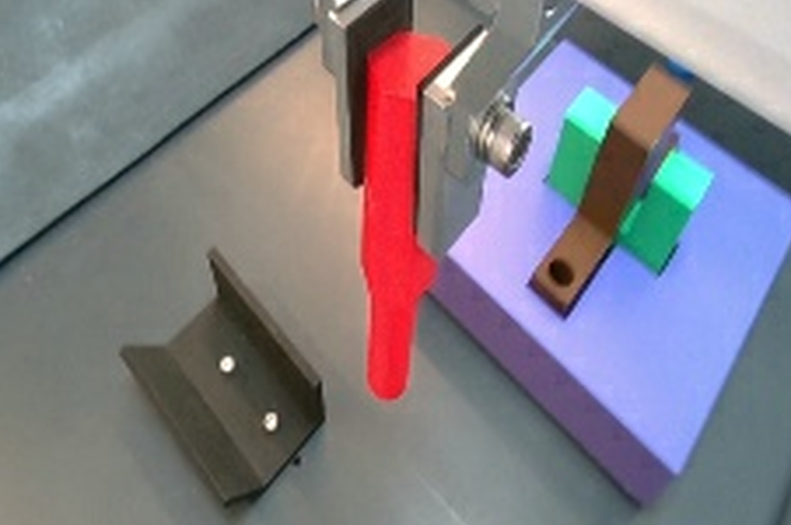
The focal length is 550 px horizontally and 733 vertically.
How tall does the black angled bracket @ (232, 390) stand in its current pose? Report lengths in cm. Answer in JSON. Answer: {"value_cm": 4.6}
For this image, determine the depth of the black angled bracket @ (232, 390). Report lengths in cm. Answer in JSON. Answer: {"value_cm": 40.7}
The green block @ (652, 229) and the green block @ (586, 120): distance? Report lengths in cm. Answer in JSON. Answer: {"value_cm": 7.5}
